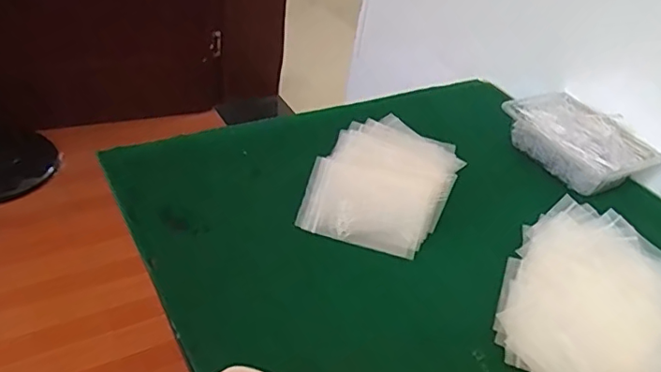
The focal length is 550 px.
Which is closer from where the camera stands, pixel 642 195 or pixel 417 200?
pixel 417 200

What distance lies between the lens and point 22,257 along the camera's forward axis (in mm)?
1494

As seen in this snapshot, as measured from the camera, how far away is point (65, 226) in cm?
154.0

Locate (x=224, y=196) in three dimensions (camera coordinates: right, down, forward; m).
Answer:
(-0.113, 0.011, 0.587)

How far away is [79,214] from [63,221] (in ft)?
0.15

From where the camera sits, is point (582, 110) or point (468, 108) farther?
point (468, 108)

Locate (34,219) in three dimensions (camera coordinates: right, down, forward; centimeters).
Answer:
(-82.8, 9.4, 153.0)

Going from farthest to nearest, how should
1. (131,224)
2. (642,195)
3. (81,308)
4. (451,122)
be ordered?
(81,308) → (451,122) → (642,195) → (131,224)

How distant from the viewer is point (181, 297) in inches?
20.37

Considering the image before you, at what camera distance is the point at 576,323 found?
50.2 centimetres

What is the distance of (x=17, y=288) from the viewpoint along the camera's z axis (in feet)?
4.42

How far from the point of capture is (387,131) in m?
0.70

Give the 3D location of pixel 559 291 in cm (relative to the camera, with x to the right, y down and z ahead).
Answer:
(21.7, 10.0, 52.3)

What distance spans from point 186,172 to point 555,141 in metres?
0.45

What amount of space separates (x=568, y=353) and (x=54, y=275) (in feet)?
4.15

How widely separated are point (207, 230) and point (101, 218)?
1.11 meters

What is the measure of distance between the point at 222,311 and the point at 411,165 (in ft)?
0.85

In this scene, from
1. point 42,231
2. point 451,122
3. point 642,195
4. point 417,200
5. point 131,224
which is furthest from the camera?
point 42,231

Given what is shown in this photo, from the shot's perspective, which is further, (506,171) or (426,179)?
(506,171)

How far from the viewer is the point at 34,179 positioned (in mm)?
1583

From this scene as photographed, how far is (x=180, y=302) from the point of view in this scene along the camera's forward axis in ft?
1.69

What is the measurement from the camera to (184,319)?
1.669 feet

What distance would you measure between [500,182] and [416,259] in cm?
19.7
